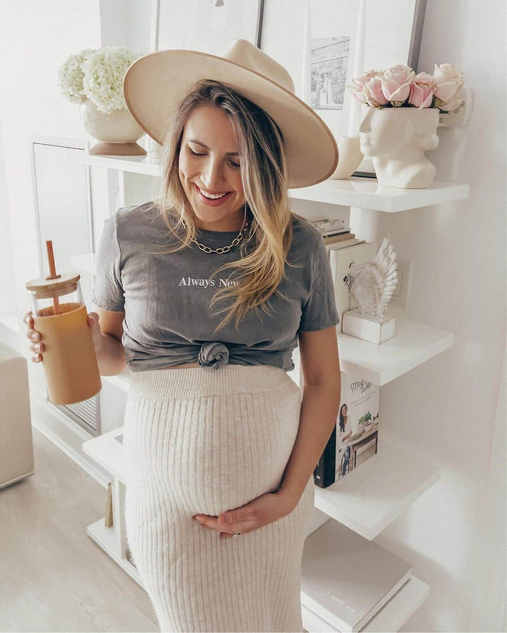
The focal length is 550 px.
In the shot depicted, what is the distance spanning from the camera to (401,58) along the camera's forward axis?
1198 millimetres

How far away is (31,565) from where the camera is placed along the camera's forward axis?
80.0 inches

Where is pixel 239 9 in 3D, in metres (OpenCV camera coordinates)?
(-0.04, -0.87, 1.54)

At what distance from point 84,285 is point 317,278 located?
158 centimetres

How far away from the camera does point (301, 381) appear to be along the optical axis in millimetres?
1260

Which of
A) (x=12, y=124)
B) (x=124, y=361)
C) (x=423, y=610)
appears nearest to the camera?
(x=124, y=361)

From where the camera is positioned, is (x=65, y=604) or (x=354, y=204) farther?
(x=65, y=604)

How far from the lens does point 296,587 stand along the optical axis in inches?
45.5

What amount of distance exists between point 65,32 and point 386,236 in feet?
5.40

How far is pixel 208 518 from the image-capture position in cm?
102

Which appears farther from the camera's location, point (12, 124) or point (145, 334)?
point (12, 124)

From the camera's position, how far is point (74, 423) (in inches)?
106

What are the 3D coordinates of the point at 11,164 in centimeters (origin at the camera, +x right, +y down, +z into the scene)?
(-122, -76, 274)

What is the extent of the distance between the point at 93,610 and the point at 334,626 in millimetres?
931

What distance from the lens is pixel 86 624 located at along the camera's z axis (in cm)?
180

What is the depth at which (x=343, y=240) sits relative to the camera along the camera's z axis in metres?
1.27

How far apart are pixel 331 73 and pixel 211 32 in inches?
20.9

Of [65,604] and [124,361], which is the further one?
[65,604]

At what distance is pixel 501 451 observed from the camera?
1274mm

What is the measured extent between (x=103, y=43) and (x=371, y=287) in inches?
55.4

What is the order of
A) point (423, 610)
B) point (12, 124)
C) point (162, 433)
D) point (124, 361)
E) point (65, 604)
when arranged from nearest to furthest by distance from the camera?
1. point (162, 433)
2. point (124, 361)
3. point (423, 610)
4. point (65, 604)
5. point (12, 124)

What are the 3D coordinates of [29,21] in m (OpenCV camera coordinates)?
(-0.96, -1.26, 2.34)

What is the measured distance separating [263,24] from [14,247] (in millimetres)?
1963
